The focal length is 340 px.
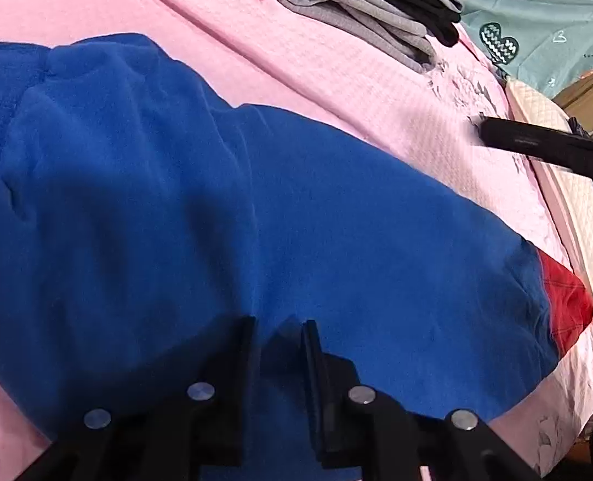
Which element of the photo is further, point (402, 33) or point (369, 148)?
point (402, 33)

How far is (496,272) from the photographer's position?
232 millimetres

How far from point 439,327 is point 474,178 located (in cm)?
23.5

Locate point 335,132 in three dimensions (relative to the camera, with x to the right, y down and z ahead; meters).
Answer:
(0.023, -0.062, 0.187)

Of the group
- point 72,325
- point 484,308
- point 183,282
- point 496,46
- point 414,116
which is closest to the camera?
point 72,325

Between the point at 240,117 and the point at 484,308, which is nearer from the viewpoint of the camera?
the point at 240,117

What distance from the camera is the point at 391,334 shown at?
0.16 m

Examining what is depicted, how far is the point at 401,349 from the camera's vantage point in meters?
0.16

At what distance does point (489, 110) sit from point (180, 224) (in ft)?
2.05

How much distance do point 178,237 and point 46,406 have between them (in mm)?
69

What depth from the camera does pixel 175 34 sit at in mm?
186

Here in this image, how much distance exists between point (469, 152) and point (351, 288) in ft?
1.04

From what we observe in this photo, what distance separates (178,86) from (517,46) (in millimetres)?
941

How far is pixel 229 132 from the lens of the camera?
139 millimetres

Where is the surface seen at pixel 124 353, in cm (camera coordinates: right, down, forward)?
(-5.0, 3.3, 8.6)

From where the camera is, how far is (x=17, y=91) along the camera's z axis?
0.07 meters

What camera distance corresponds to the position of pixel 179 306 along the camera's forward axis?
10.1cm

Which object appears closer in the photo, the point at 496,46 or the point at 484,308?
the point at 484,308

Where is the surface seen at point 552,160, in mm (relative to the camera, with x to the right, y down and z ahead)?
(163, -51, 164)

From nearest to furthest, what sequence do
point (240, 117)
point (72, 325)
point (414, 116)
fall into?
1. point (72, 325)
2. point (240, 117)
3. point (414, 116)

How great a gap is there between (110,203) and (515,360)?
27.7 cm

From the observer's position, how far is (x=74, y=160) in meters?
0.08

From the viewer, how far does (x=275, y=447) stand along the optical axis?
106 mm
